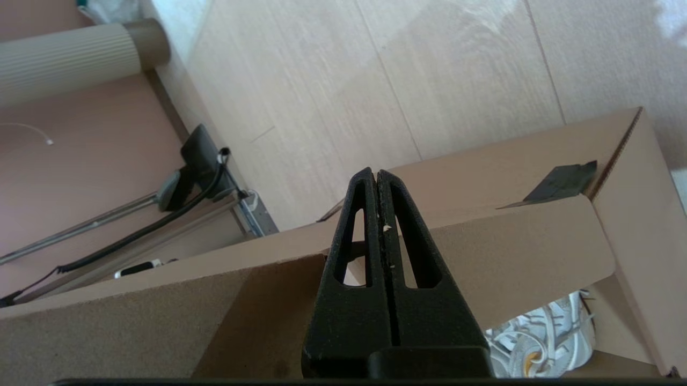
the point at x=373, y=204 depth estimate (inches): 4
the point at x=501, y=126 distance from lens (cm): 36
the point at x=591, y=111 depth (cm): 30
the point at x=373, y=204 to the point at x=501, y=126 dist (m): 0.30
